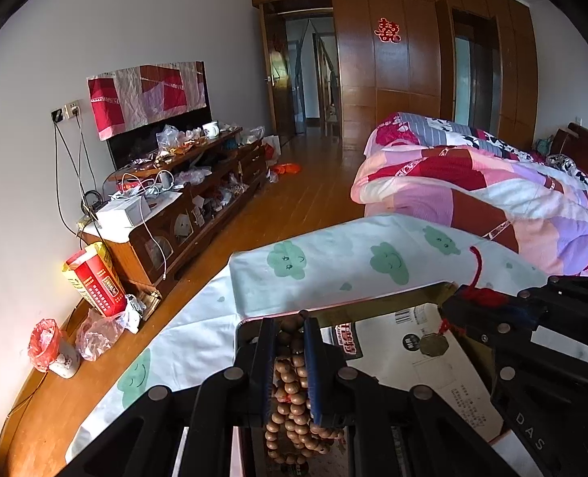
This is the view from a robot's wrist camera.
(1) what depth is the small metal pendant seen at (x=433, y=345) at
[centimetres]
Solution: 18.5 cm
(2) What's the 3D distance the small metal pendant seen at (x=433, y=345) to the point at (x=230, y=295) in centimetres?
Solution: 20.6 cm
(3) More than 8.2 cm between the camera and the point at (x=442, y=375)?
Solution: yes
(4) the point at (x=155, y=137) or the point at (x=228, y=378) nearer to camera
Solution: the point at (x=228, y=378)
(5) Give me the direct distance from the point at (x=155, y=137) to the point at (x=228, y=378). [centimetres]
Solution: 152.4 cm
